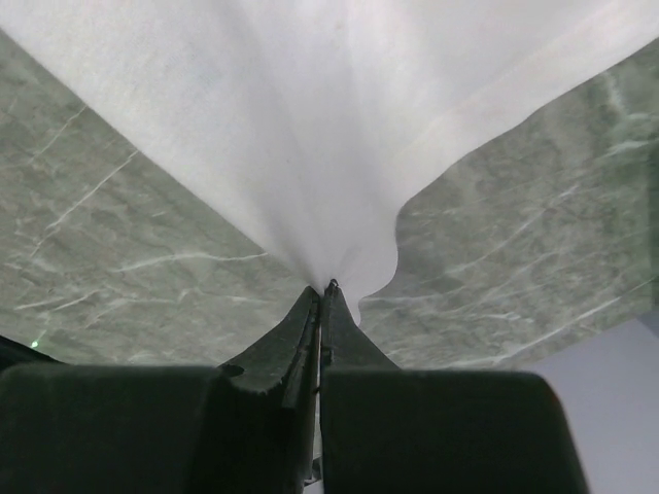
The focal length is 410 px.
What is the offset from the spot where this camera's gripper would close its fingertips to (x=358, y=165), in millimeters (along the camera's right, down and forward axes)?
(15, -53, 28)

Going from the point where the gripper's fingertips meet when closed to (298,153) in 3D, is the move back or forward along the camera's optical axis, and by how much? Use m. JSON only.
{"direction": "forward", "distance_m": 0.019}

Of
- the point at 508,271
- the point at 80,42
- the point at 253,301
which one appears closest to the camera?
the point at 80,42

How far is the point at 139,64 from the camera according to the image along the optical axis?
0.450 feet

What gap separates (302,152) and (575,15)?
116 mm

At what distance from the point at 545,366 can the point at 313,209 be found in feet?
0.896

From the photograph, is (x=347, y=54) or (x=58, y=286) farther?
(x=58, y=286)

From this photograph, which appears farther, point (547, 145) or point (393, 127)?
point (547, 145)

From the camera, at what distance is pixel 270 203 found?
182 mm

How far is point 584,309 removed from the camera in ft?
0.969

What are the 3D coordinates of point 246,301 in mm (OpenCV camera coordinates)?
(-51, 31, 226)

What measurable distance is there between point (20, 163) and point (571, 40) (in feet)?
0.725

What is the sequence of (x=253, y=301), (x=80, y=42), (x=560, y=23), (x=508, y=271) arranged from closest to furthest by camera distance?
(x=80, y=42)
(x=560, y=23)
(x=253, y=301)
(x=508, y=271)

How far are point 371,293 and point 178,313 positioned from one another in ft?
0.358

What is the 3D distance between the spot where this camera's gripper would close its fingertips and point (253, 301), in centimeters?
9.0

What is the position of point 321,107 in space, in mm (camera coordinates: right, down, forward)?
(-6, -53, 157)

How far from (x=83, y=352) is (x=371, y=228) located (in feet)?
0.591

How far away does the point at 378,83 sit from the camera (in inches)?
6.07

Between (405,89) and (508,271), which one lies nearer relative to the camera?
(405,89)

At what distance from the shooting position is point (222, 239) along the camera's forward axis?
0.643 feet

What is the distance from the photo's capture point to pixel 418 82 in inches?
6.21

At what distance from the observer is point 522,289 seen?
265 mm

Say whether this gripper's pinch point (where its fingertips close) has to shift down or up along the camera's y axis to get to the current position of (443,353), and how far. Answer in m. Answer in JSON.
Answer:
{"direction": "down", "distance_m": 0.062}

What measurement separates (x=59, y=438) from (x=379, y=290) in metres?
0.215

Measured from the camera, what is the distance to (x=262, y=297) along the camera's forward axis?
0.227m

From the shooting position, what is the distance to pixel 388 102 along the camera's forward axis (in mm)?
160

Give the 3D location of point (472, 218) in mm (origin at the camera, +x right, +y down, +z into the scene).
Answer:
(72, -14, 216)
